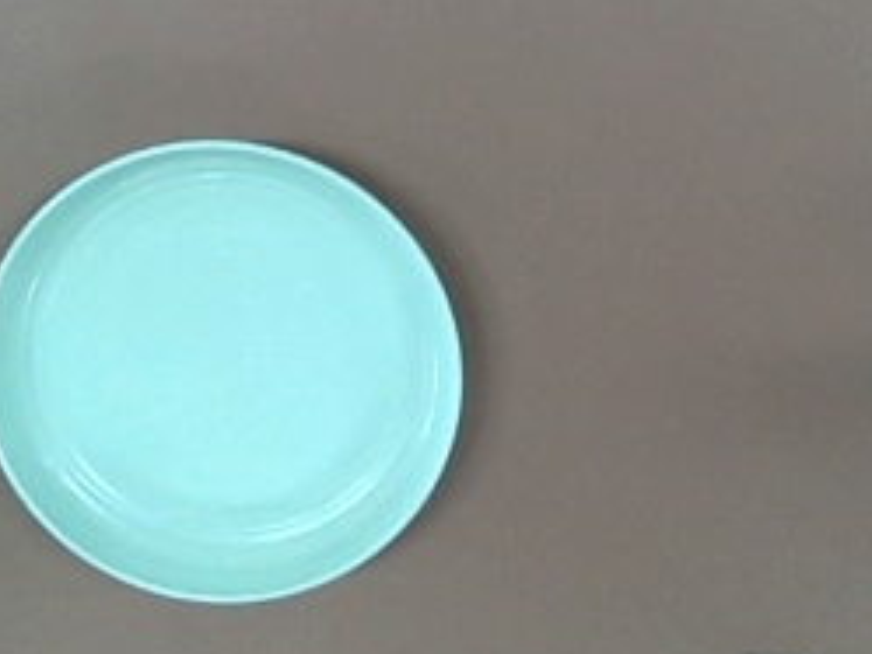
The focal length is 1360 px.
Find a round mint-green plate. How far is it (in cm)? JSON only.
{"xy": [218, 365], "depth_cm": 57.5}
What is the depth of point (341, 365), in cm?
57.3
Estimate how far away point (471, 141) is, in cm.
55.7
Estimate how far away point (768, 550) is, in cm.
59.0
